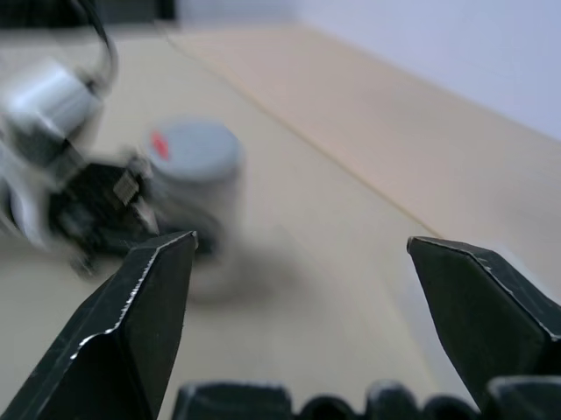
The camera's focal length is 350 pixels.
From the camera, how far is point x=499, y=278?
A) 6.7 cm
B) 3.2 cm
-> A)
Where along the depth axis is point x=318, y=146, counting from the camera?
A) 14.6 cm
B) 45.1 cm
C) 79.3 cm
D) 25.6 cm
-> B)
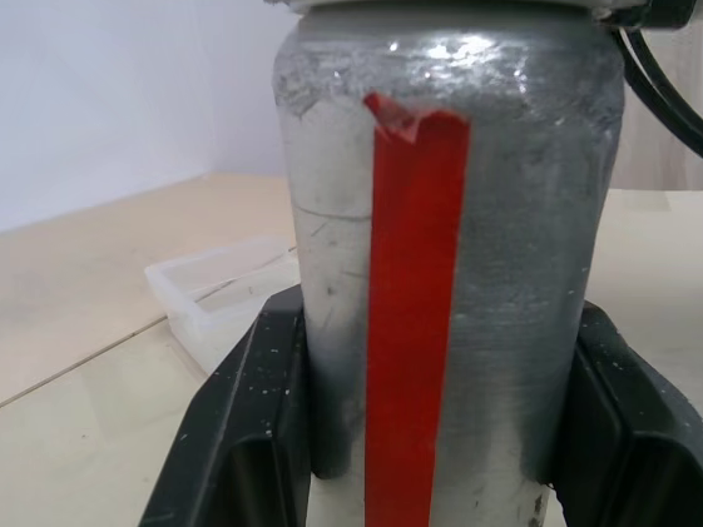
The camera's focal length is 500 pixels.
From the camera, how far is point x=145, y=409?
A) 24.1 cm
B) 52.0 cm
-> A)
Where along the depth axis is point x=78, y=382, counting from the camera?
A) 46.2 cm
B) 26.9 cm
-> B)
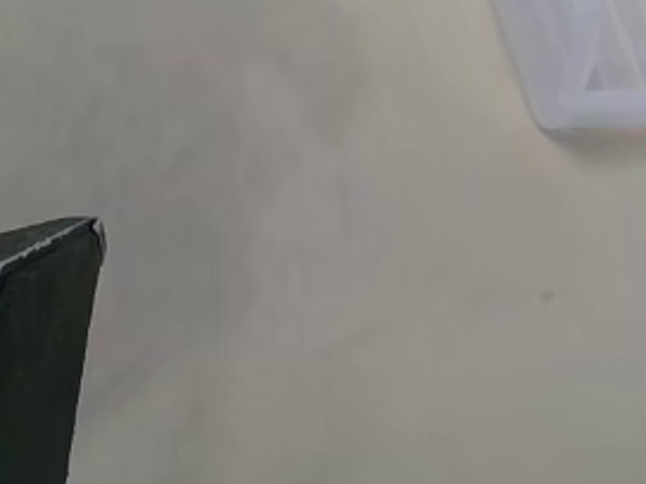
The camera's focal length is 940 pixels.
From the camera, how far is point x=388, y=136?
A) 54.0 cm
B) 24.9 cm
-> B)
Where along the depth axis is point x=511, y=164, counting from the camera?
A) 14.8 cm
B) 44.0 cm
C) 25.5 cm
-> C)
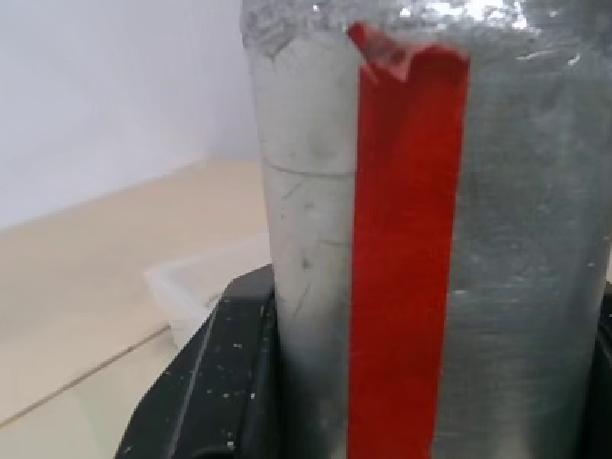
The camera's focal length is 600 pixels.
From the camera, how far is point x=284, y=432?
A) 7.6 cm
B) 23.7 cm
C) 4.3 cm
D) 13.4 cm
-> A)
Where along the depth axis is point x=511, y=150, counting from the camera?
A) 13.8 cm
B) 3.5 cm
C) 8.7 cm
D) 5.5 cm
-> D)
